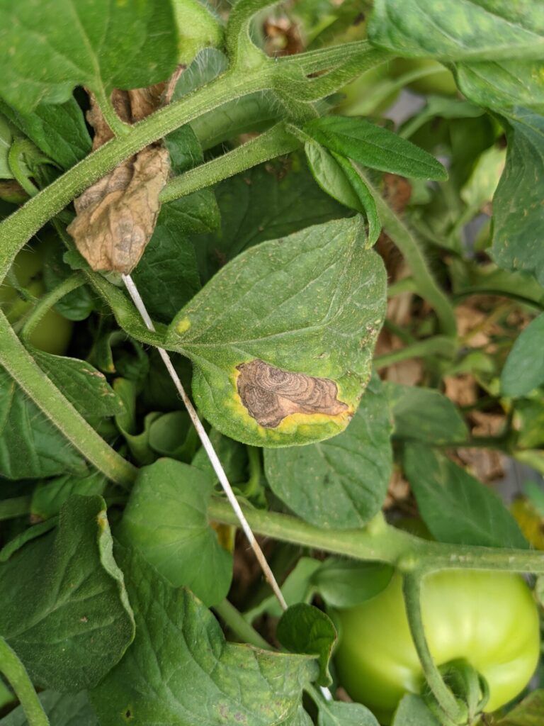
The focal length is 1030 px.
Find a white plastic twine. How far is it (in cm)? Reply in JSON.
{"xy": [207, 443], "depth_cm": 36.8}
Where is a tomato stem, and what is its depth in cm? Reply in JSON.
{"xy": [414, 261], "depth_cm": 42.9}
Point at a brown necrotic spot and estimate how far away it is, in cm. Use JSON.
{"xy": [284, 393], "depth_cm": 33.0}
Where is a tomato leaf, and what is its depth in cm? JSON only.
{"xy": [285, 335], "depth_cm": 32.1}
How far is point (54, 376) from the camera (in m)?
0.352
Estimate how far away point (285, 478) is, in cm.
38.9
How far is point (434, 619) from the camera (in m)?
0.419
